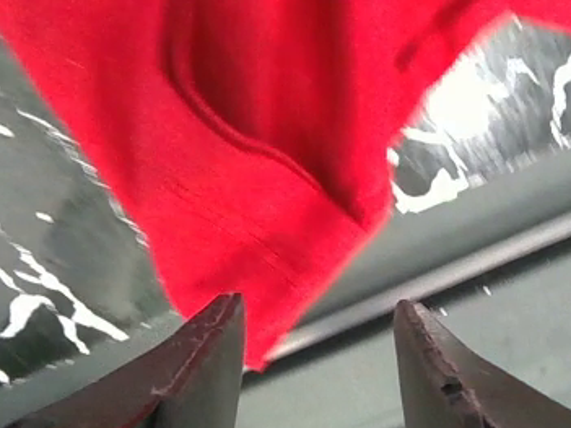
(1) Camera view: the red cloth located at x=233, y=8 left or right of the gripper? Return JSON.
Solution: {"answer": "left"}
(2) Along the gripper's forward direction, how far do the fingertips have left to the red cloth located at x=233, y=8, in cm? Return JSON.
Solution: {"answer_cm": 5.5}
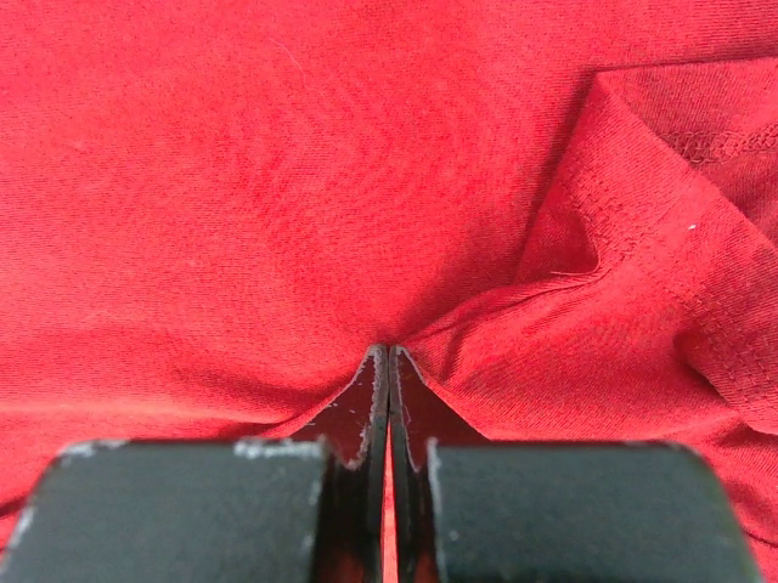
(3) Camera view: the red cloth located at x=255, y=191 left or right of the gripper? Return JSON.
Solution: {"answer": "left"}
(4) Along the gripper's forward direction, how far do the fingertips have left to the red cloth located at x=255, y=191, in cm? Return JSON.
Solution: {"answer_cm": 2.4}
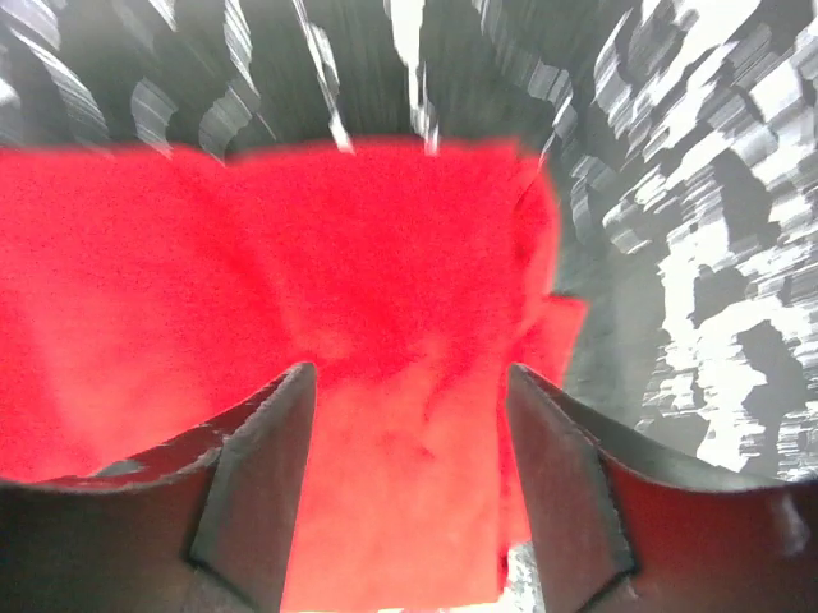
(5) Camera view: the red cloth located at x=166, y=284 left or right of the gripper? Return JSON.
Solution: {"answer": "left"}
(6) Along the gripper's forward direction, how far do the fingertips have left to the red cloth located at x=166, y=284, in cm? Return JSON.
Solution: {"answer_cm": 5.2}
